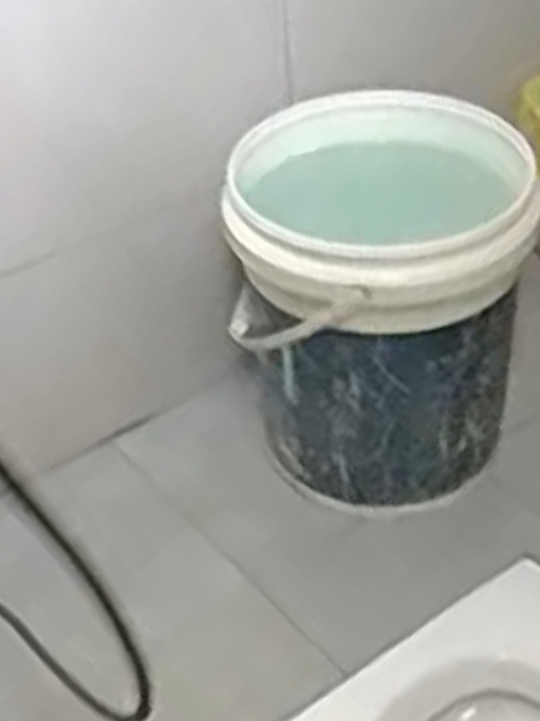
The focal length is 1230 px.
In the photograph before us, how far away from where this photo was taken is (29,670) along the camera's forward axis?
1195 millimetres

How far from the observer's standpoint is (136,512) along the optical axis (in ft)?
4.304

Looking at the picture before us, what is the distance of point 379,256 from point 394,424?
203 mm

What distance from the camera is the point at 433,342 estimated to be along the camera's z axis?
1.181 metres

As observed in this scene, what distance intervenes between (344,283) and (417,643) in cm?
36.6

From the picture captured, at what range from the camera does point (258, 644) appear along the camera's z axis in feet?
4.009

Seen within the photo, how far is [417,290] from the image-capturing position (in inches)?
44.44

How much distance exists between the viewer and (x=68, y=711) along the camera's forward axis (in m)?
1.171

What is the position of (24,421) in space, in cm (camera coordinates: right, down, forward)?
(-26.7, 6.7, 136.0)

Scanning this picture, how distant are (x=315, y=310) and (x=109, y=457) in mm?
345

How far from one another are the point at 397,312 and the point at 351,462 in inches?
8.88

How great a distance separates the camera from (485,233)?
1.164 metres

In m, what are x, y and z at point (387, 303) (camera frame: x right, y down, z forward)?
(0.107, -0.052, 1.120)

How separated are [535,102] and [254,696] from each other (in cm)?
85.9

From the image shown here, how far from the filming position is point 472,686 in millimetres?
1174

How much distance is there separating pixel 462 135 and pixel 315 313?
0.276 meters

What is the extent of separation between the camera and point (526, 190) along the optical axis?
1.188 metres

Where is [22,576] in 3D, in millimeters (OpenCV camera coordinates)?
(-254, 223, 1278)
